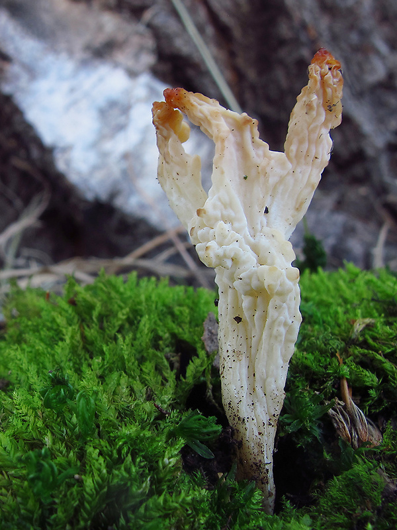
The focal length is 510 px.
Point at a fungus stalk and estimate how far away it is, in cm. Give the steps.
Location: (252, 242)
Endpoints: (245, 116), (268, 510)
Apparent size = √((268 − 245)² + (510 − 116)²) = 395 px
True size ≈ 5.8 cm
Depth = focal length × true size ÷ apparent size = 510 × 5.8 ÷ 395 = 7.5 cm
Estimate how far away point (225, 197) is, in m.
0.073
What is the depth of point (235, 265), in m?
0.072
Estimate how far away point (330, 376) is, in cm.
8.2
